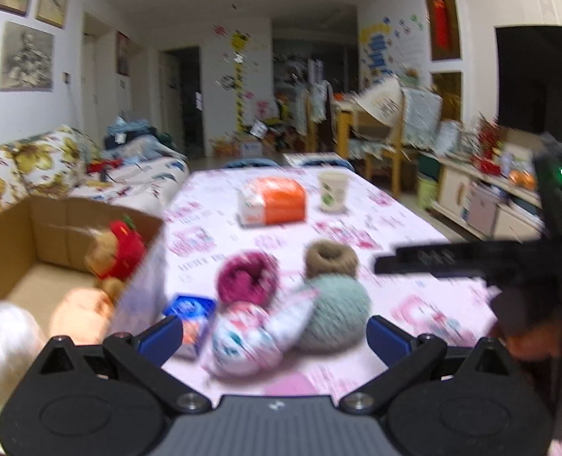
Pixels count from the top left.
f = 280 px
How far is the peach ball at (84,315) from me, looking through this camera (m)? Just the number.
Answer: 0.173
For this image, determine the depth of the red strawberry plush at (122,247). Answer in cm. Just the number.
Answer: 23.1
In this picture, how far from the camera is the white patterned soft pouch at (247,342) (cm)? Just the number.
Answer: 21.0
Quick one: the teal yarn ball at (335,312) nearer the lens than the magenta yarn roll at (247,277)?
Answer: yes
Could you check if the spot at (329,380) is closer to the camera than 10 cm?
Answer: no
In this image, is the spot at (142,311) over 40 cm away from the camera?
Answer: no
